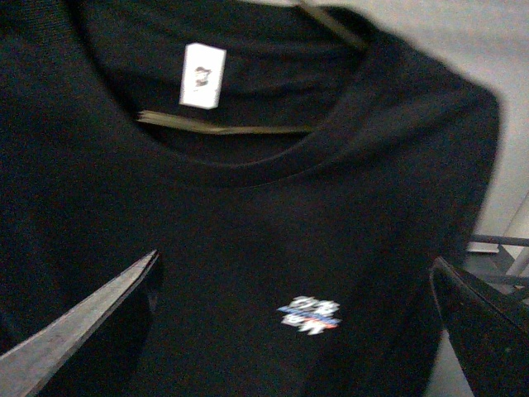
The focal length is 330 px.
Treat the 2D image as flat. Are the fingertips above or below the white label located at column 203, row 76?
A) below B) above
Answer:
A
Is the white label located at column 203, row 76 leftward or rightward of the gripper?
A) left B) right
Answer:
A
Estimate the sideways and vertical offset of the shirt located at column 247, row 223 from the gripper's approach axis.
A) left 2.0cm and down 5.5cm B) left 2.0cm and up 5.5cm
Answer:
A
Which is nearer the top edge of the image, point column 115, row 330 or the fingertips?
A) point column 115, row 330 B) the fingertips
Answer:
B
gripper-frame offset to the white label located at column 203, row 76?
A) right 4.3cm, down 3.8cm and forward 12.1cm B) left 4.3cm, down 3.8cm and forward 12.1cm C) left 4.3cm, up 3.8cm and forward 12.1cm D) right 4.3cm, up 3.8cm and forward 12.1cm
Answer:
C
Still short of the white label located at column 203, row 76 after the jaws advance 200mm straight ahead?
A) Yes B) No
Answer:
B
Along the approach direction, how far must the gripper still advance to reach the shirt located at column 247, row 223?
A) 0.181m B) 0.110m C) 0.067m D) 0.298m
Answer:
B
